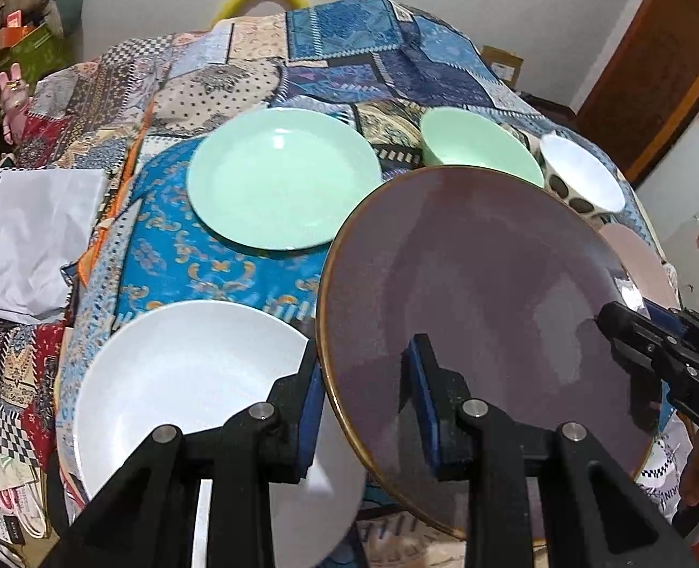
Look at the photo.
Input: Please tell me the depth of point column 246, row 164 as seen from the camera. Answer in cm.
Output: About 30 centimetres.
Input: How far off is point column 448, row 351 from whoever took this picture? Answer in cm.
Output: 13 centimetres from the camera.
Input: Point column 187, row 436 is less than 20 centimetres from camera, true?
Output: yes
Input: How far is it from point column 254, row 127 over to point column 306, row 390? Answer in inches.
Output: Close to 12 inches.
